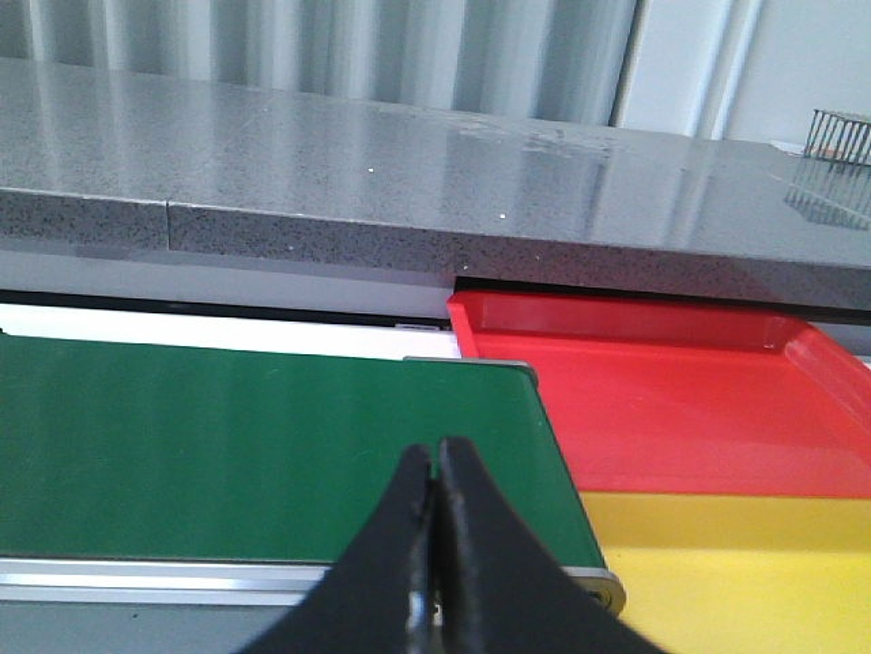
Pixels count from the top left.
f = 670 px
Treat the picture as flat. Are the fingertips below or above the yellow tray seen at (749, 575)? Above.
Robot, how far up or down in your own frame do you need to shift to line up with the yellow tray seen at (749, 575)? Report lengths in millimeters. Down: 184 mm.
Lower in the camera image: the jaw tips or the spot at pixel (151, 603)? The spot at pixel (151, 603).
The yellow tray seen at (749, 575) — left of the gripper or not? Nope.
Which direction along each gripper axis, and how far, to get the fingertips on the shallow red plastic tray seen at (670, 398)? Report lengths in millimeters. Right: 175 mm, down: 170 mm, forward: 357 mm.
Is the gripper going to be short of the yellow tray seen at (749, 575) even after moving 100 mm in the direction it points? Yep.
